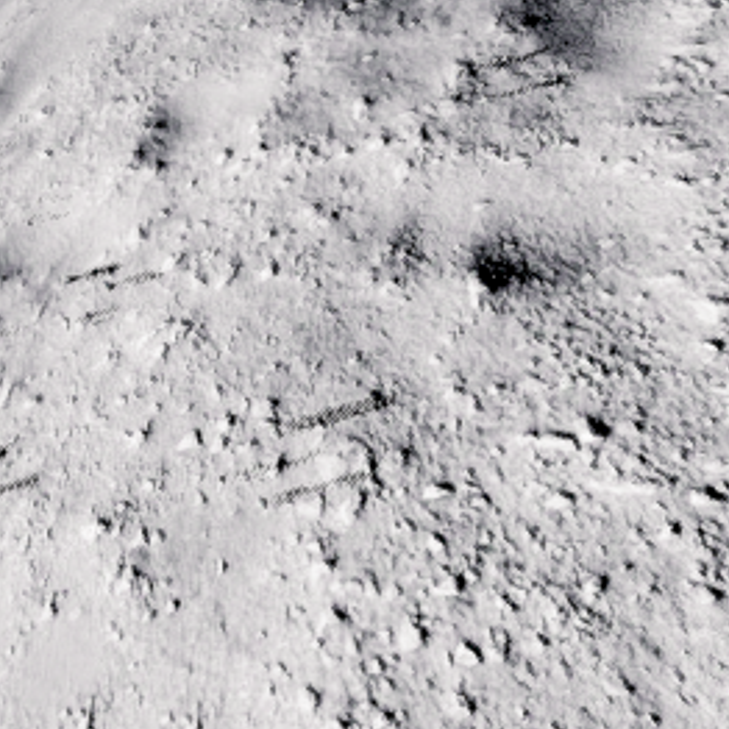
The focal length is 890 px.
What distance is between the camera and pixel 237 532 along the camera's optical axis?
8.62 feet

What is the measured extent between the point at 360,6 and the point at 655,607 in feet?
10.9

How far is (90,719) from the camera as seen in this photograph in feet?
8.07

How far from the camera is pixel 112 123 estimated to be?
15.6 ft

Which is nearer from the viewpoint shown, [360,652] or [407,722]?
[407,722]

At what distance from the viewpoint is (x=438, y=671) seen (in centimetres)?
214

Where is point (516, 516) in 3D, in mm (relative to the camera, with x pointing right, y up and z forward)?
(362, -370, 2308)

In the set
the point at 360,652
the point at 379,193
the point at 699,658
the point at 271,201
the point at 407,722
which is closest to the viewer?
the point at 699,658

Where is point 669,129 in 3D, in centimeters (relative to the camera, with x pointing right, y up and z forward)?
(95, 76, 293)

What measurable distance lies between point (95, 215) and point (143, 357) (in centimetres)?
122

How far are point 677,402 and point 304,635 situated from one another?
111cm

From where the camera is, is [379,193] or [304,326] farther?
[379,193]

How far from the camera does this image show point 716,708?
189cm

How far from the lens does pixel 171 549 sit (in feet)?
8.83

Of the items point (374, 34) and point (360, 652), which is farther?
point (374, 34)

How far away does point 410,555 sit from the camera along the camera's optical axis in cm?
236

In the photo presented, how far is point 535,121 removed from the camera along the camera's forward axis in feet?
10.6

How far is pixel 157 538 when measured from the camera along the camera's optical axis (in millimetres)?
2742

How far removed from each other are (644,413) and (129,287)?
2.19 meters

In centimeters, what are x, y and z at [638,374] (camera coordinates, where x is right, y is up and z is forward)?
(69, -2, 242)

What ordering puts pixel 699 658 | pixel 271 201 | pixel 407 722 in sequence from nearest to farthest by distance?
1. pixel 699 658
2. pixel 407 722
3. pixel 271 201

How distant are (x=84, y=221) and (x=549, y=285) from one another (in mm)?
2486

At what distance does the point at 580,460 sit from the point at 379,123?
185cm
